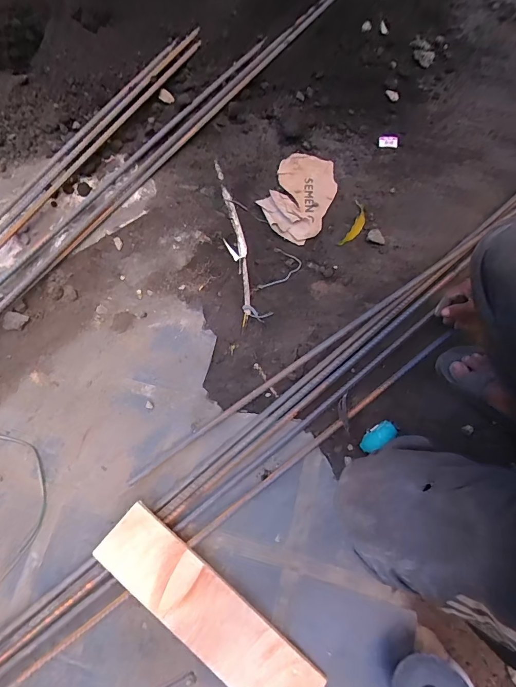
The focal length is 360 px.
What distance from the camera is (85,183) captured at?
2.581 ft

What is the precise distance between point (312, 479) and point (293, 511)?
0.07m

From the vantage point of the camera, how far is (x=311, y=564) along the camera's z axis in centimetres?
61.2

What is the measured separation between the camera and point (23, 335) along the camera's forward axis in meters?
0.74

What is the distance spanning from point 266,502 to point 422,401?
35.4 cm

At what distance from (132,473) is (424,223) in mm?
793

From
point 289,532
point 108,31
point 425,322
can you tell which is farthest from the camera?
point 108,31

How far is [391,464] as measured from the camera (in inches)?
13.22

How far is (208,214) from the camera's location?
763mm

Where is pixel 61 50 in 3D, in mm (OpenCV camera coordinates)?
(-421, -629, 771)

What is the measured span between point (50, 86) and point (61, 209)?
0.915 ft

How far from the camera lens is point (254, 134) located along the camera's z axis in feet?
2.74

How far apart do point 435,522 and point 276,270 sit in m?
0.56

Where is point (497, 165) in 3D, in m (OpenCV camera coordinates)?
(0.549, -0.407, 0.824)

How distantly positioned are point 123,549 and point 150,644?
6.80 inches

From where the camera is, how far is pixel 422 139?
2.826 ft

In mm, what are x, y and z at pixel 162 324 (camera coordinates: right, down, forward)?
(-198, -40, 746)

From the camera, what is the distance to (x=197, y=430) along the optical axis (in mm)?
688

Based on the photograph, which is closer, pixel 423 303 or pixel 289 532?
pixel 289 532

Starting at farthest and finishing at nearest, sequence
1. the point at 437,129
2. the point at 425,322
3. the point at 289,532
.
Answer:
the point at 437,129 > the point at 425,322 > the point at 289,532

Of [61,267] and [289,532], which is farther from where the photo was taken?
[61,267]

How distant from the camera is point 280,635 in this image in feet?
1.87

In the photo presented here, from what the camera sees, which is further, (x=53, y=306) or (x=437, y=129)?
(x=437, y=129)
